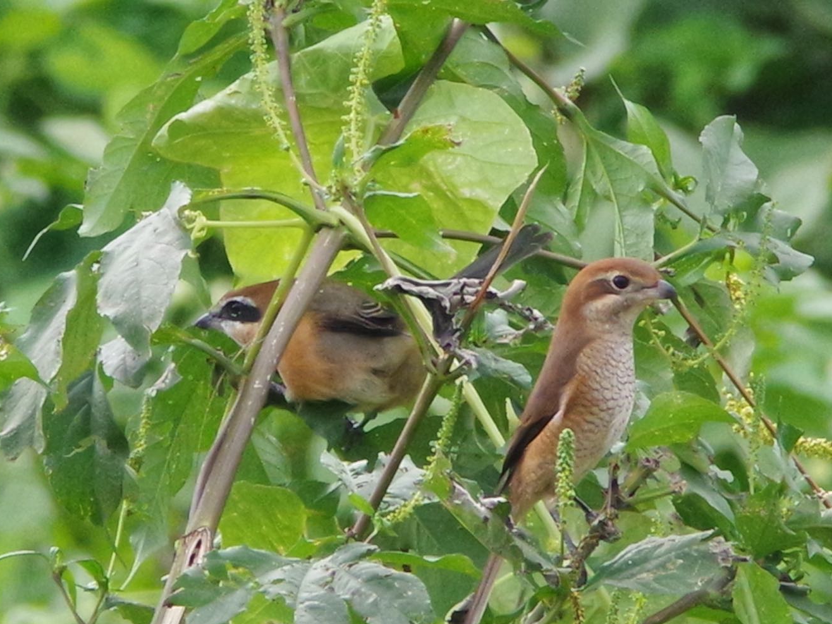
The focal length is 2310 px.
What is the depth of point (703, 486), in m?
0.90
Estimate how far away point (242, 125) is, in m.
0.94
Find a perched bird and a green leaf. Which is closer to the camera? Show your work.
Perched bird: pixel (575, 390), depth: about 106.0 cm
Green leaf: pixel (258, 149), depth: about 96.0 cm
Depths: 96.0 < 106.0
Closer: green leaf
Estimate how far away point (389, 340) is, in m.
1.41
